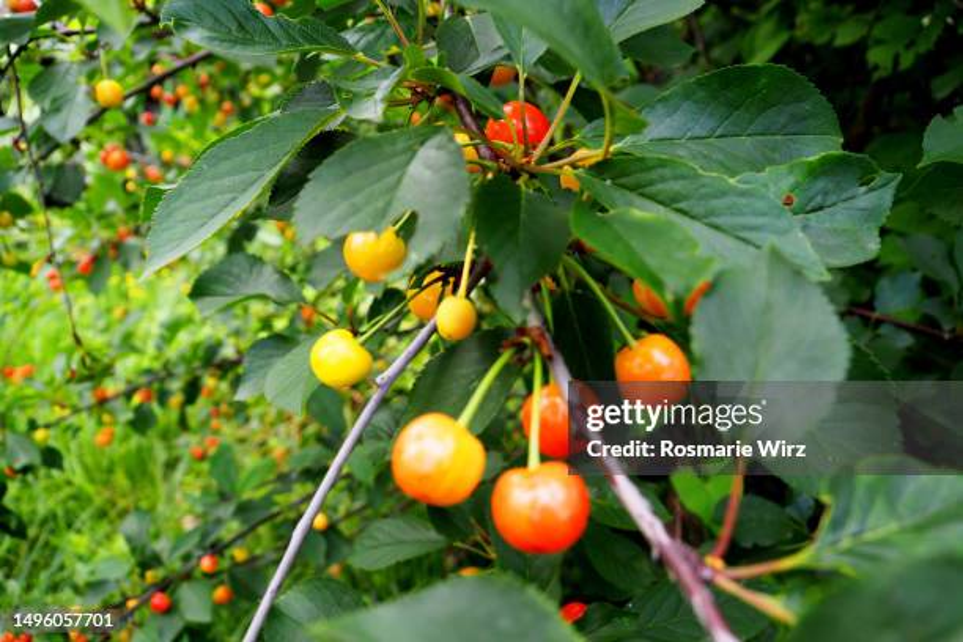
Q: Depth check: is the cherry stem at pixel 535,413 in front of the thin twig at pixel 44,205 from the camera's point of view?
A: yes
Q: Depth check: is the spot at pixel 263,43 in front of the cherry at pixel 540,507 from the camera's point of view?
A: no
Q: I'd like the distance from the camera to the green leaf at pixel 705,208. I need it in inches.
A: About 9in from the camera.
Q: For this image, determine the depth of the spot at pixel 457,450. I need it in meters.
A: Looks like 0.21m.
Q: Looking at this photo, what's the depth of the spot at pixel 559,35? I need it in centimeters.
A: Depth: 20cm.
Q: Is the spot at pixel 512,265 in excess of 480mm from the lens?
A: no
